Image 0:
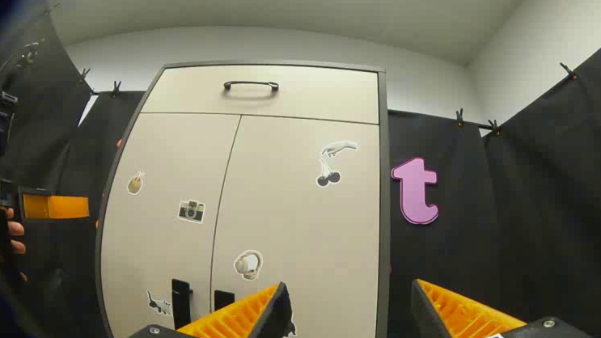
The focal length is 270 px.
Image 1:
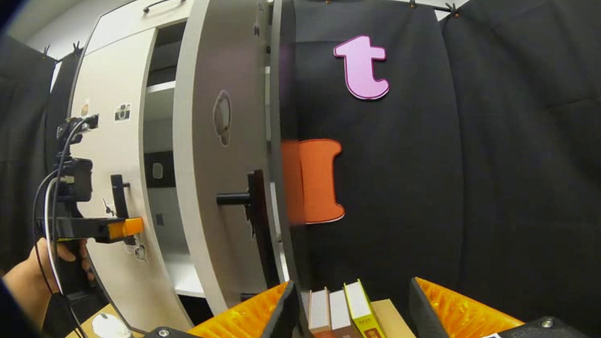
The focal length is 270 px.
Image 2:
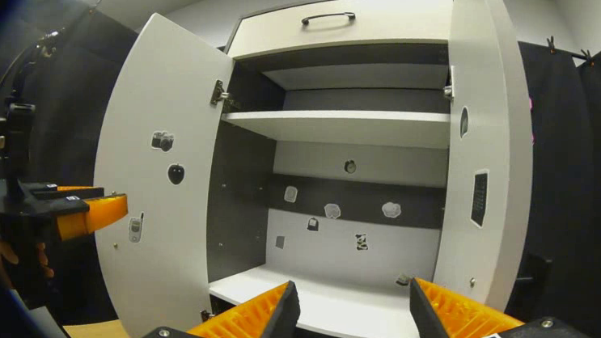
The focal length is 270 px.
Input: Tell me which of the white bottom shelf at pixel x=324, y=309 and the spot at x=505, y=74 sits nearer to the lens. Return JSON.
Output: {"value": "spot at x=505, y=74"}
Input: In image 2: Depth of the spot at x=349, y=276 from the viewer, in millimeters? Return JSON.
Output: {"value_mm": 652}
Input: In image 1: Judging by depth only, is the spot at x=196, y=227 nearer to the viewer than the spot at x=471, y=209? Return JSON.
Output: {"value": true}
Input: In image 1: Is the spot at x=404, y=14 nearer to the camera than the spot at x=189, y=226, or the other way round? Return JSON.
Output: {"value": "spot at x=189, y=226"}
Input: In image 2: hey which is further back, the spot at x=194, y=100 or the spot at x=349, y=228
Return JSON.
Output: {"value": "spot at x=349, y=228"}
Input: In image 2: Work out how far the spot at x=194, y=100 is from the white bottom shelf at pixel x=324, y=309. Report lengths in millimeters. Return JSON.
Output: {"value_mm": 568}
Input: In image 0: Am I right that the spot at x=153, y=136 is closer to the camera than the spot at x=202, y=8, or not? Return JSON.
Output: {"value": true}
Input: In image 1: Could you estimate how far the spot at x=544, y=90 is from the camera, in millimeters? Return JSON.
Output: {"value_mm": 398}
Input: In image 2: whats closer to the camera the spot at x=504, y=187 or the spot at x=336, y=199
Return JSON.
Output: {"value": "spot at x=504, y=187"}
